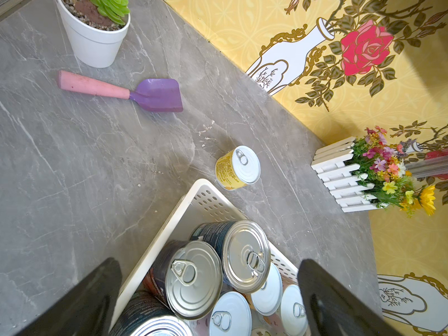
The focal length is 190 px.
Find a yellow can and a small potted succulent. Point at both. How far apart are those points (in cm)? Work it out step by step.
Yellow can: at (237, 168), depth ≈ 36.1 cm
Small potted succulent: at (95, 20), depth ≈ 27.1 cm
Offset in the image plane ≈ 30.0 cm
Depth offset = 36.1 - 27.1 = 9.0 cm
Total distance = sqrt(offset in the image plane^2 + depth offset^2) = sqrt(30.0^2 + 9.0^2) = 31.3 cm
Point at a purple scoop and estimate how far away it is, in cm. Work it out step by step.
Position in the image: (157, 93)
Opposite edges: (130, 95), (180, 95)
Size in pixels = 180 - 130 = 50 px
Real size ≈ 9.7 cm
Depth = focal length * real size / size in pixels = 190 * 9.7 / 50 = 36.9 cm
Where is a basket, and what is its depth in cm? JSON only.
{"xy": [203, 205], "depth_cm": 33.7}
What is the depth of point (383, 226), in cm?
74.2
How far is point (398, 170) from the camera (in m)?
0.49
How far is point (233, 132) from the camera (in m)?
0.47
